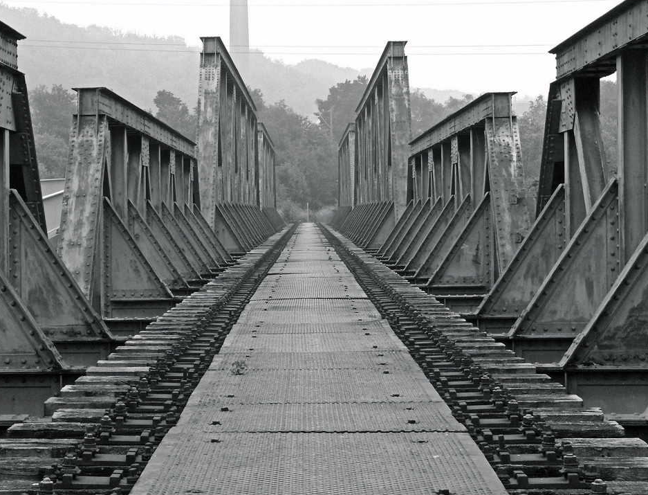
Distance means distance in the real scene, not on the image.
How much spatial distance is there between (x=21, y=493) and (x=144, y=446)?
0.66 metres

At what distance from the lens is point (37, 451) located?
13.2 feet

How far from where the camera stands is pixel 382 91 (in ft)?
87.5

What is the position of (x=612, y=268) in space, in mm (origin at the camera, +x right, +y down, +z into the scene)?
(2312, 172, 7030)

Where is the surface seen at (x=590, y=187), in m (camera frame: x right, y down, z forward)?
(2.29, -0.51, 7.53)

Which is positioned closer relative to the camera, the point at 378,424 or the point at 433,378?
the point at 378,424

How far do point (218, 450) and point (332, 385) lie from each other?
1.47 metres

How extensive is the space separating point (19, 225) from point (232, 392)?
304cm

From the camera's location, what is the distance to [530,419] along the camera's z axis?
178 inches

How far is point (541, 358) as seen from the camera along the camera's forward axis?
7464mm

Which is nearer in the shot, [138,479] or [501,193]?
[138,479]

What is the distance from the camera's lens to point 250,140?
122 feet

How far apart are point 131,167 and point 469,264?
4629mm

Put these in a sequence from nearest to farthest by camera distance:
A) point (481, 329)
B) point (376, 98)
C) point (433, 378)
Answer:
point (433, 378) → point (481, 329) → point (376, 98)

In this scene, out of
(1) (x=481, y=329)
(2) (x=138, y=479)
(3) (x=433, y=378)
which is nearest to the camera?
(2) (x=138, y=479)

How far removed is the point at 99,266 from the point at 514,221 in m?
4.73

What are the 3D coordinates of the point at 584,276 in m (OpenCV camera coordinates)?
(2.14, 0.24, 7.19)

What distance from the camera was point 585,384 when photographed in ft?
20.0

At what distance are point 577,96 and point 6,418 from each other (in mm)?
5341

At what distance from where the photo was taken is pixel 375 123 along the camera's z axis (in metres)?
28.9

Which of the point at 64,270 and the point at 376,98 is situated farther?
the point at 376,98

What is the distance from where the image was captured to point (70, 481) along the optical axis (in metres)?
3.66

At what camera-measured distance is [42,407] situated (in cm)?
639
